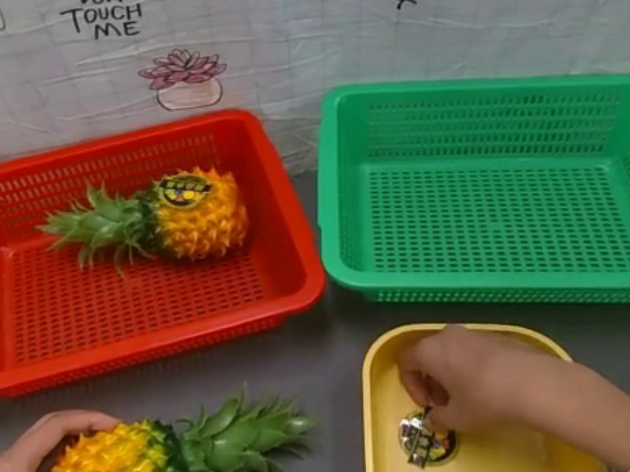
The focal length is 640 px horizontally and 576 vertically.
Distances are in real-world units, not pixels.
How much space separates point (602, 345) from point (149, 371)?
1.354 feet

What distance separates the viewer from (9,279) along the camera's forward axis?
0.652 metres

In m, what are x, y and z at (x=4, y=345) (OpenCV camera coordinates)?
(-0.302, 0.118, 0.605)

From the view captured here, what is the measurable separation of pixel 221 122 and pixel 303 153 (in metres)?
0.122

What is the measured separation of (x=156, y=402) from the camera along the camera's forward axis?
0.552 m

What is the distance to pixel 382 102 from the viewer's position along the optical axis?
0.685 metres

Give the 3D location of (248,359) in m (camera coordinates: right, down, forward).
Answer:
(-0.063, 0.128, 0.604)

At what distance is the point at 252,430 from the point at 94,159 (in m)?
0.344

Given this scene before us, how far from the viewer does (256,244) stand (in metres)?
0.658

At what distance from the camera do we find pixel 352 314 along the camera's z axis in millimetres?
629

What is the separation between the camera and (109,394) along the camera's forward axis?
1.919 ft

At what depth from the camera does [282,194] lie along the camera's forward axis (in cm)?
58.6

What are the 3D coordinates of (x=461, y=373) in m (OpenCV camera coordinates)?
(0.102, 0.107, 0.470)

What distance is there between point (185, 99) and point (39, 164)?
0.170 metres

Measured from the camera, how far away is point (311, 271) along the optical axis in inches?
21.23

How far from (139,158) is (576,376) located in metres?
0.456

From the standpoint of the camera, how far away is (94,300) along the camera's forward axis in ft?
2.100
